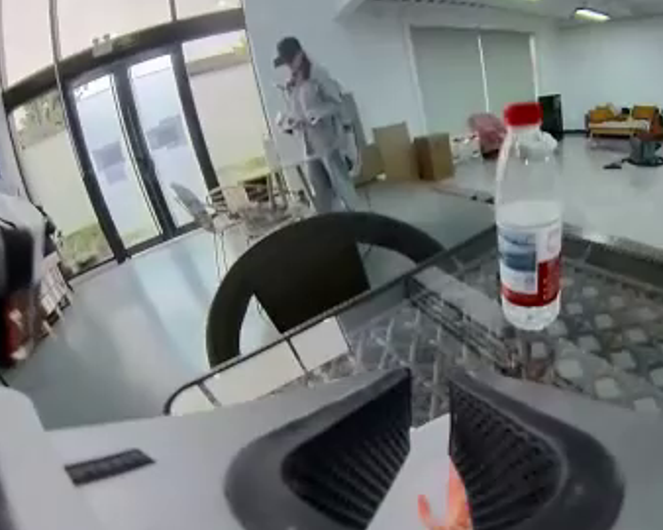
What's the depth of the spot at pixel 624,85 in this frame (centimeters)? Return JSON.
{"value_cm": 304}
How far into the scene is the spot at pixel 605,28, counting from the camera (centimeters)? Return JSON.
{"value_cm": 281}
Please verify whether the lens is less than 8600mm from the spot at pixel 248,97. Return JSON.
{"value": true}
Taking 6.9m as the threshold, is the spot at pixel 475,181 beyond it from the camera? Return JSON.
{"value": false}
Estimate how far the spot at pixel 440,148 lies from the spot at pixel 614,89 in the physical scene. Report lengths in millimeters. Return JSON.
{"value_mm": 4040}
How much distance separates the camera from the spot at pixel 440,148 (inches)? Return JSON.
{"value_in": 150}
